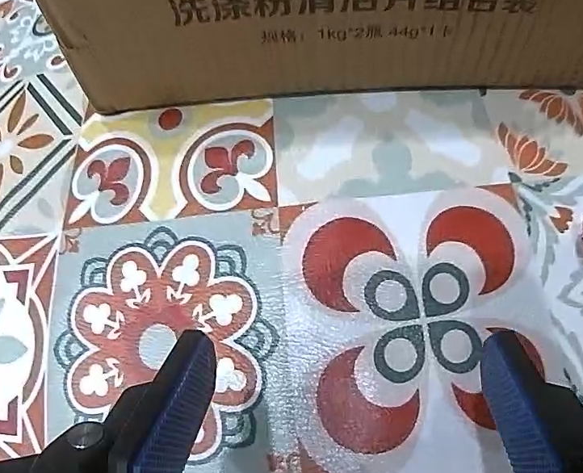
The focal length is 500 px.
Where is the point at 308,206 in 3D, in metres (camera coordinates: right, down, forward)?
(0.006, -0.011, 0.183)

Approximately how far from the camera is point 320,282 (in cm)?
17.0

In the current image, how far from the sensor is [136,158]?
0.660ft

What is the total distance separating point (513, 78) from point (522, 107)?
0.01 meters

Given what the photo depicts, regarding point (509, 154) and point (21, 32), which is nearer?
point (509, 154)

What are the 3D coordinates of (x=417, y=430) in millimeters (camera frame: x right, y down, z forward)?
(38, 62, 144)

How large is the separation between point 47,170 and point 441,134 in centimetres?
17.3

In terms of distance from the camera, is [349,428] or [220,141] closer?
[349,428]

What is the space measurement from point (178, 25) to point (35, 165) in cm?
9.8

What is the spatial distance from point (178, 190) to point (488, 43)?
0.14m

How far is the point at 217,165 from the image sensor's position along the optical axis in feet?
0.64

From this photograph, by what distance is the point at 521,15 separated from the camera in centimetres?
15.7

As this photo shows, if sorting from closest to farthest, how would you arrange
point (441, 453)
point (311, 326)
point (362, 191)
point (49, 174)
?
1. point (441, 453)
2. point (311, 326)
3. point (362, 191)
4. point (49, 174)

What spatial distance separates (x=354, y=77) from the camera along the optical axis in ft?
0.64

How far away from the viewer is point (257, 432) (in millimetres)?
150

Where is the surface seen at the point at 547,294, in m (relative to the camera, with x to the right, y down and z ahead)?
(0.089, 0.021, 0.158)

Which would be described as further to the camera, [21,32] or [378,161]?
[21,32]

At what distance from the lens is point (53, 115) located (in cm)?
21.9

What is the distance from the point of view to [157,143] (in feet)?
0.67

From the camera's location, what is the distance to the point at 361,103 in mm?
202

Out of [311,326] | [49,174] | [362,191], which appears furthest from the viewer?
[49,174]

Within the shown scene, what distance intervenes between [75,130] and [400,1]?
154 mm

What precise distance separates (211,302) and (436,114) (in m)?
0.12
